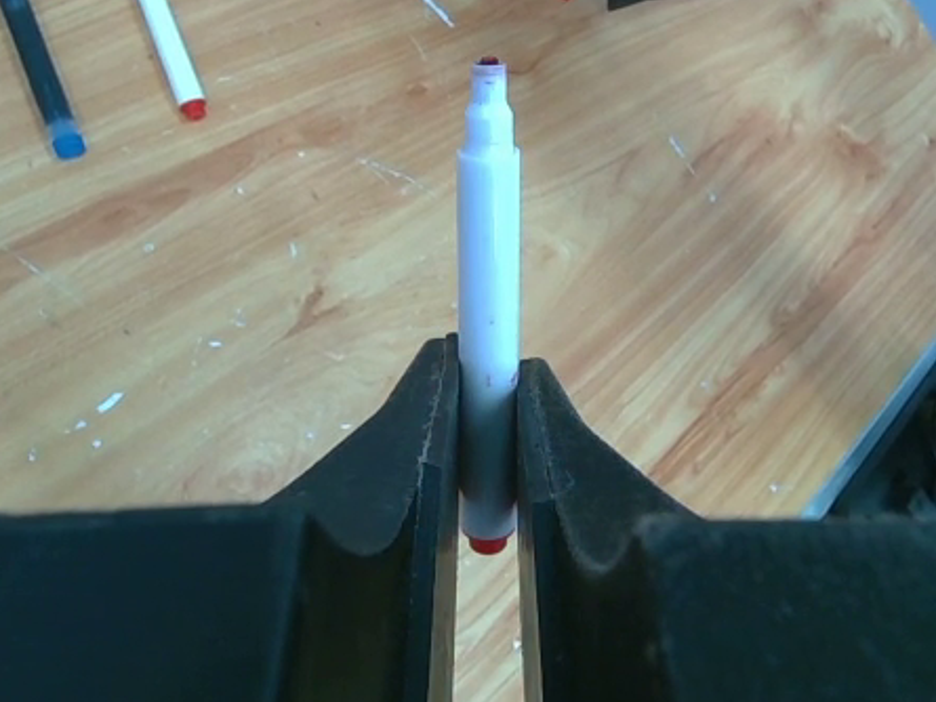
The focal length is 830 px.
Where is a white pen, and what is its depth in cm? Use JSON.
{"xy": [489, 158], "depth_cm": 11.4}
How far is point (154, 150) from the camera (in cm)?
29.3
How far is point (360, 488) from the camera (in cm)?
8.5
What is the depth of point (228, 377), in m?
0.282
